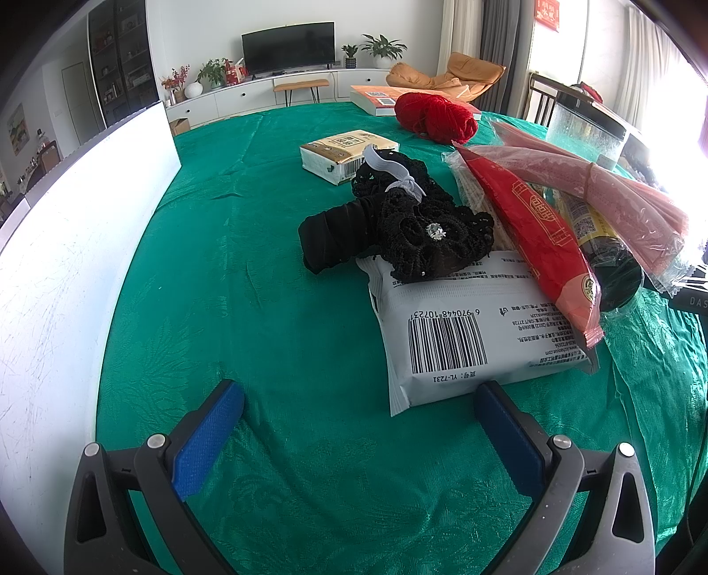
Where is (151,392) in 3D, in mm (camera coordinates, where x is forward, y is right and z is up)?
(106, -108, -46)

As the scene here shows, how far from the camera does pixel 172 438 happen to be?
0.064 meters

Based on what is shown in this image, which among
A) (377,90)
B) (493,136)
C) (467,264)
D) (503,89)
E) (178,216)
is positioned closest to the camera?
(467,264)

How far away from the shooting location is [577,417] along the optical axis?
9.8cm

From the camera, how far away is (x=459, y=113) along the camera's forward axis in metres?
0.240

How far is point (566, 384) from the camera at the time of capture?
0.358 feet

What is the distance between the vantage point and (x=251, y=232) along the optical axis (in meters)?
0.174

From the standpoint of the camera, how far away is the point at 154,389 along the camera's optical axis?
10.7 cm

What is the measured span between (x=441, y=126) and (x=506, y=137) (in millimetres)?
128

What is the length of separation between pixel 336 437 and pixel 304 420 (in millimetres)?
15

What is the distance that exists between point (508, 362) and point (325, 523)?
0.319 ft

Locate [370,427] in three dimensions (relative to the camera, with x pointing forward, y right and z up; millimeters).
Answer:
(102, 5, -50)

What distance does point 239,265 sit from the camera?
155 millimetres

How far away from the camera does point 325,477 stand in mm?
90

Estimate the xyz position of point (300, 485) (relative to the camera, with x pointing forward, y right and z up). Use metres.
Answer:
(0.088, -0.023, -0.070)

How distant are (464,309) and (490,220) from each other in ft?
0.187

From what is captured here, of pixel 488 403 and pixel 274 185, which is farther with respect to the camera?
pixel 274 185

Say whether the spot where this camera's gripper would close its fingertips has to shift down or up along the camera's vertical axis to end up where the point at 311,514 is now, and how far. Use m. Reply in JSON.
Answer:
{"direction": "down", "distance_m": 0.045}

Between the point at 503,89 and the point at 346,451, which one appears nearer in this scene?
the point at 346,451

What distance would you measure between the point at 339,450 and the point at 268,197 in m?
0.189

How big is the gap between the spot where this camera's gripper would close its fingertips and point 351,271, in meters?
0.057

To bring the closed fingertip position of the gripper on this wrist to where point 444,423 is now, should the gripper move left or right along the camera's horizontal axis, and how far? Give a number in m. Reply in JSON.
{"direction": "right", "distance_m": 0.036}

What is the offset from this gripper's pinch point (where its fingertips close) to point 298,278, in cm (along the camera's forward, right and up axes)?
(1.8, -3.3, 4.9)

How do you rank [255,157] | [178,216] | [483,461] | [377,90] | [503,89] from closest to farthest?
[483,461]
[178,216]
[255,157]
[377,90]
[503,89]

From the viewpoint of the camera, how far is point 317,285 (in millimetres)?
146

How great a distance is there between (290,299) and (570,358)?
142 millimetres

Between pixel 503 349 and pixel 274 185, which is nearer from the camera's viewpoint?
pixel 503 349
